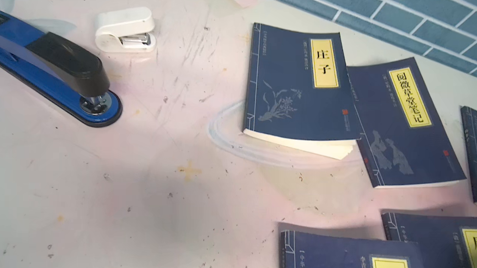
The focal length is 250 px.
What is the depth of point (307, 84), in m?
0.329
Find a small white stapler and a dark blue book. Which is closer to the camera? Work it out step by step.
Small white stapler: at (124, 28), depth ≈ 27.6 cm
Dark blue book: at (404, 145), depth ≈ 34.0 cm
Comparison: 27.6 < 34.0
Closer: small white stapler
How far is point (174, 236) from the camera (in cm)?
22.4
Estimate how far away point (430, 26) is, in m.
0.479
